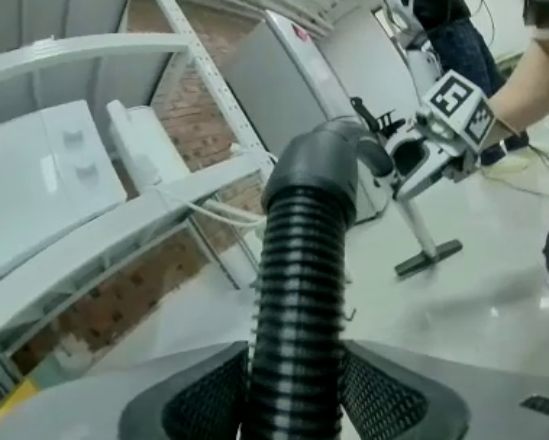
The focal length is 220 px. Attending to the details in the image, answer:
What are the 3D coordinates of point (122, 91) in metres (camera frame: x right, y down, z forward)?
(-0.468, -0.395, 0.560)

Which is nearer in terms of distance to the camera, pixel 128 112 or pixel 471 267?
pixel 128 112

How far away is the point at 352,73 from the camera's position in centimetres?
350.0

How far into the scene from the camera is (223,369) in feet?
0.27

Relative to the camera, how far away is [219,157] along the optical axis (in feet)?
4.47

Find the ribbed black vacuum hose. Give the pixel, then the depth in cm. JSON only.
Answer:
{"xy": [299, 300], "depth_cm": 9.8}

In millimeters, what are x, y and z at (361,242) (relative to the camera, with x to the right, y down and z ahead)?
(519, 132, 1240)

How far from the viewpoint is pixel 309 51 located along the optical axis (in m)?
1.30

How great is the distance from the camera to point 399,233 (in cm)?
105.9

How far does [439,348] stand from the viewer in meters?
0.39

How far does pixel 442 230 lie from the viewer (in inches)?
32.59

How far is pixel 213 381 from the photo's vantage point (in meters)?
0.07

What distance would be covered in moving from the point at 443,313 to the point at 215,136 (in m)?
1.48

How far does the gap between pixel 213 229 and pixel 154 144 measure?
29.01 inches

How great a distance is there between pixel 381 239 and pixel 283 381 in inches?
46.88

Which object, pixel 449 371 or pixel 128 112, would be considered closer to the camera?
pixel 449 371

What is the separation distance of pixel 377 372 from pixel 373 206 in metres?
1.38

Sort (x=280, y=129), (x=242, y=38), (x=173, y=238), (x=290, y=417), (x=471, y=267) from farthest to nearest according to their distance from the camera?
(x=242, y=38), (x=280, y=129), (x=173, y=238), (x=471, y=267), (x=290, y=417)
